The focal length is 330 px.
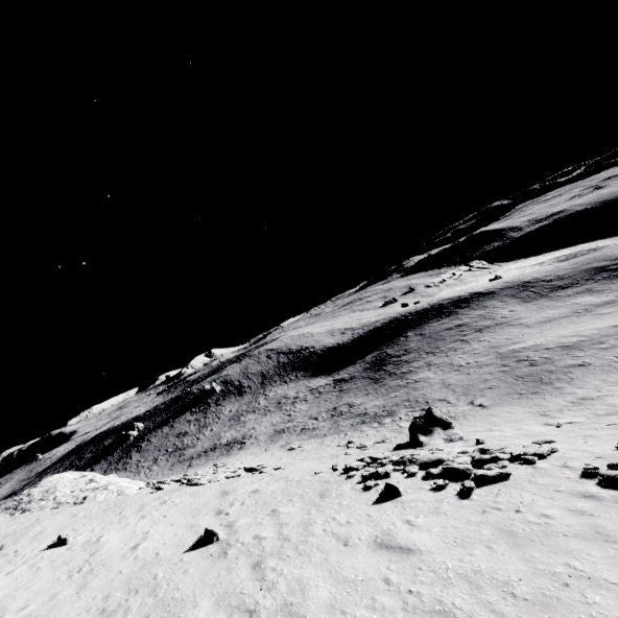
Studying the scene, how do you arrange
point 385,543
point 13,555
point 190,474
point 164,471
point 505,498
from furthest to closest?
point 164,471 → point 190,474 → point 13,555 → point 505,498 → point 385,543

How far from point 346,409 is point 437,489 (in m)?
35.6

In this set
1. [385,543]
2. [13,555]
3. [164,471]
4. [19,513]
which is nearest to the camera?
[385,543]

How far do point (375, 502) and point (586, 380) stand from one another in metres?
21.3

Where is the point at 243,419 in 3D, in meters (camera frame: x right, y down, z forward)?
(-13.71, 23.30, 69.21)

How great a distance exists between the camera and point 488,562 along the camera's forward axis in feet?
24.7

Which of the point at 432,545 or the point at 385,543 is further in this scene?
the point at 385,543

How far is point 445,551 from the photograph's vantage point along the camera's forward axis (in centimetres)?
826

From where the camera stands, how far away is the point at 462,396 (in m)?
31.0

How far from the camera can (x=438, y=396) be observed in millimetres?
33666

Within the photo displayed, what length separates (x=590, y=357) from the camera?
2734 cm

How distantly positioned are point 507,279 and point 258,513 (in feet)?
256

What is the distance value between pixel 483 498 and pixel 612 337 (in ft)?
92.8

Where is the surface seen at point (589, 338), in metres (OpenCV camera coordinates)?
(25.85, 2.87, 31.42)

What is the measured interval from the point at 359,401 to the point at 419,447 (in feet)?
83.9

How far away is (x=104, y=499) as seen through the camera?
21874mm

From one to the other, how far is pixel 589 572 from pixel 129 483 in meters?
29.8

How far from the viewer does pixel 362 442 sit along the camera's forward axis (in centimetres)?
2924

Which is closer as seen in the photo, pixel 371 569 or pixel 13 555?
pixel 371 569

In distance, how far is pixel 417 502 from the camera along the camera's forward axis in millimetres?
11441

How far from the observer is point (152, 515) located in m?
15.9

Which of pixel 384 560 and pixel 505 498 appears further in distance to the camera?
pixel 505 498

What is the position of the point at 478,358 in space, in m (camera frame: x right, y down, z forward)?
(19.74, 5.94, 39.34)
